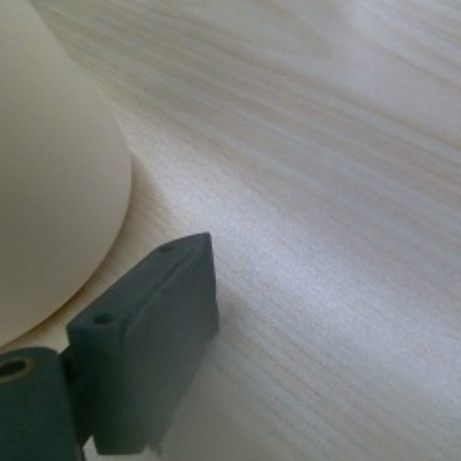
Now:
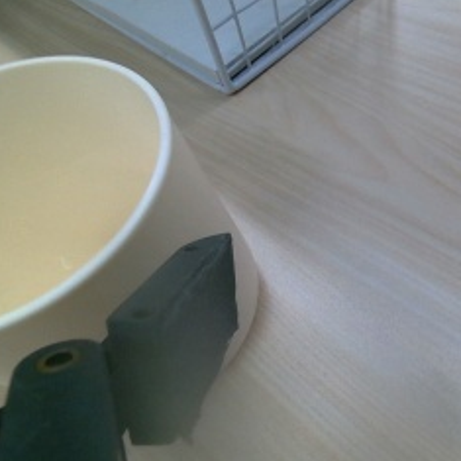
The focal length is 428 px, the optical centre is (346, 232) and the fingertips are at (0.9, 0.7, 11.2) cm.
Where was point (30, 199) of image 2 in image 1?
out of view
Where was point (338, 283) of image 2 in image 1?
[257, 183]
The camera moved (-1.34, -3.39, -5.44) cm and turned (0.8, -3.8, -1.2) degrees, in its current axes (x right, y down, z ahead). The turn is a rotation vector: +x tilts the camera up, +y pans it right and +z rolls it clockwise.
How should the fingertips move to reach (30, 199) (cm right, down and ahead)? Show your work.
Same point in image 1: out of view, so can't triangulate
Depth ≈ 14.6 cm
Right of the camera = (x − centre x) × depth ÷ focal length = (30 − 346) × 14.6 ÷ 428 = -10.8 cm
Down from the camera = (y − centre y) × depth ÷ focal length = (199 − 232) × 14.6 ÷ 428 = -1.1 cm
Offset = (right, down, depth) − fingertips = (-10.8, -1.1, 14.6) − (0.9, 0.7, 11.2) = (-11.7, -1.8, 3.4) cm
Between the fingers? no
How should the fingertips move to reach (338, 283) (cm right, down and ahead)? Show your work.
Same point in image 1: (257, 183)
Lens distortion: small
With the camera's turn undone = (257, 183) rotated by (-0.8, 3.8, 1.2) degrees = (287, 188)
Shift in y = 188 − 283 = -95 px
Pixels from centre = 188 − 232 = -44 px
Depth = (focal length × move down − pixels from centre × move ahead) ÷ shift = (428 × (-3.39) − (-44) × (-5.44)) ÷ (-95) = (-1450.92 − 239.36) ÷ (-95) = -1690.28 ÷ (-95) = 17.8 cm
Right of the camera = (x − centre x) × depth ÷ focal length = (338 − 346) × 17.8 ÷ 428 = -0.3 cm
Down from the camera = (y − centre y) × depth ÷ focal length = (283 − 232) × 17.8 ÷ 428 = 2.1 cm
Offset = (right, down, depth) − fingertips = (-0.3, 2.1, 17.8) − (0.9, 0.7, 11.2) = (-1.2, 1.4, 6.6) cm
Between the fingers? no
